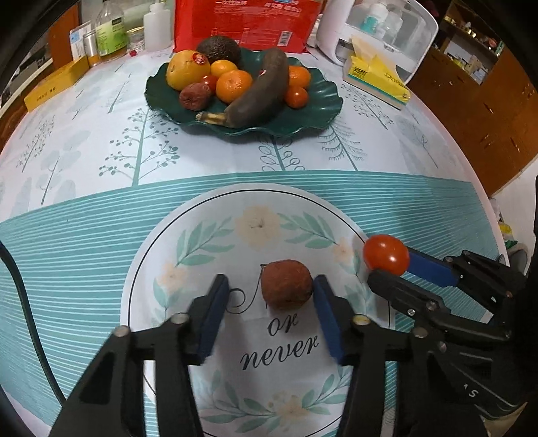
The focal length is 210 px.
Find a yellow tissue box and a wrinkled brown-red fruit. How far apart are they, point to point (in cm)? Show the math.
Yellow tissue box: at (376, 80), depth ≈ 27.5 cm
Wrinkled brown-red fruit: at (286, 284), depth ≈ 10.8 cm
Offset in the image plane ≈ 36.3 cm
Depth offset = 27.5 − 10.8 = 16.7 cm
Straight-line distance = √(offset in the image plane² + depth offset²) = √(36.3² + 16.7²) = 40.0 cm
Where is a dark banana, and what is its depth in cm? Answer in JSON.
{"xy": [262, 90], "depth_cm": 16.2}
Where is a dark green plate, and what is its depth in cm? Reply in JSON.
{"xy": [319, 97], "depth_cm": 22.3}
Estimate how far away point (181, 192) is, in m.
0.15
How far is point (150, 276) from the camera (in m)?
0.12
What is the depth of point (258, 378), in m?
0.10
